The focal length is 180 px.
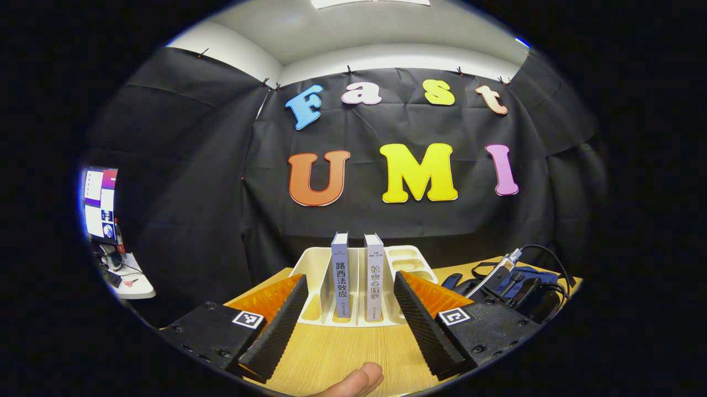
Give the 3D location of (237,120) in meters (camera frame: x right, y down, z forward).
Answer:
(-0.615, -0.491, 0.693)

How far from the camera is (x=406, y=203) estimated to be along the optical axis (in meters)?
0.720

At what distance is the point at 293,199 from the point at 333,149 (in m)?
0.320

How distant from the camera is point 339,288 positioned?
33.1 centimetres

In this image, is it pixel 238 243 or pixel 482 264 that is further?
pixel 238 243

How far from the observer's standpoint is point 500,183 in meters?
0.595

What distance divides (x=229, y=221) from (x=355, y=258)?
2.047 feet

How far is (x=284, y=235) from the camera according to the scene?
0.744 m

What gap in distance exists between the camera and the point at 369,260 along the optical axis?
32.0 centimetres

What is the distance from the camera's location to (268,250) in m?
0.757

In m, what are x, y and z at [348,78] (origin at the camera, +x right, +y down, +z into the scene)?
(-0.025, -0.851, 0.813)

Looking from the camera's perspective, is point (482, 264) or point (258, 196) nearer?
point (482, 264)

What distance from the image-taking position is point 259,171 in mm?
773

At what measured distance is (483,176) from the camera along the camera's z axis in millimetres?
636

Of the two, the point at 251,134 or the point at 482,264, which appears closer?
the point at 482,264

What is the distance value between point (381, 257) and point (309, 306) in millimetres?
277

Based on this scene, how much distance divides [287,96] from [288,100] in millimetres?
44

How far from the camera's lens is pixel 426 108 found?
0.733 metres

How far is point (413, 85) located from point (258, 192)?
3.567ft

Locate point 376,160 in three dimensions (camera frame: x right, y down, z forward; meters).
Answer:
(0.109, -0.202, 0.748)

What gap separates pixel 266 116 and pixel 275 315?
105.5 cm
